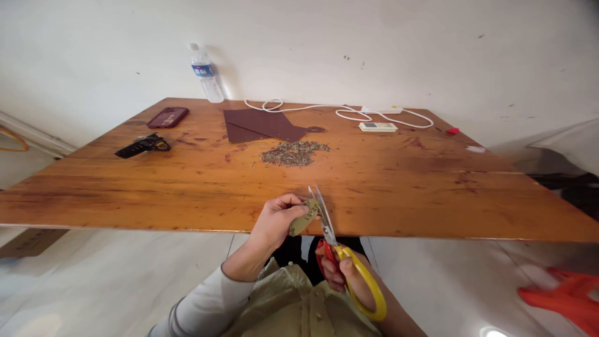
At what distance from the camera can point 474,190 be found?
1.135 ft

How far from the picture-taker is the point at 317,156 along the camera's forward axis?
40.5cm

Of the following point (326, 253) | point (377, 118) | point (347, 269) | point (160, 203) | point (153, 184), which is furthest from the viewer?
point (377, 118)

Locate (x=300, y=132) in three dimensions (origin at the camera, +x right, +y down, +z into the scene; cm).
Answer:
(2.3, -15.7, 48.1)

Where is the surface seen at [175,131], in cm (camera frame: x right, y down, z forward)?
(-37.2, -15.5, 46.0)

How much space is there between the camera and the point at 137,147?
1.225 ft

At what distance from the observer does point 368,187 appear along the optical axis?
33.6 cm

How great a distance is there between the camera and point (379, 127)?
500mm

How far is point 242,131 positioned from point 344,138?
0.327 metres

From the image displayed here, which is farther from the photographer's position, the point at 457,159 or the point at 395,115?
the point at 395,115

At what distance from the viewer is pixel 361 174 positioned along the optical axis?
362mm

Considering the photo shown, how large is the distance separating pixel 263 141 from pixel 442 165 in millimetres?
509

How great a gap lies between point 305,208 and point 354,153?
27.8cm

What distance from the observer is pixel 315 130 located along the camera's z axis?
498 mm

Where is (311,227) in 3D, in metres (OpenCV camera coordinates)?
(0.032, 0.140, 0.265)

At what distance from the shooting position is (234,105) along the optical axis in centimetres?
61.6

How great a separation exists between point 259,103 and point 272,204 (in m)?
0.620

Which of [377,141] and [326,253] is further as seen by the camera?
[377,141]

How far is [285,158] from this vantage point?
1.271 feet

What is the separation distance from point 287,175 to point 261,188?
0.075 metres

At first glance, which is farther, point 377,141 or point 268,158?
point 377,141

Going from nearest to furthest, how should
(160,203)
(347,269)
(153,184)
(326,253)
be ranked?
(347,269) → (326,253) → (160,203) → (153,184)

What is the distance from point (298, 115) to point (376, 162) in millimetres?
367
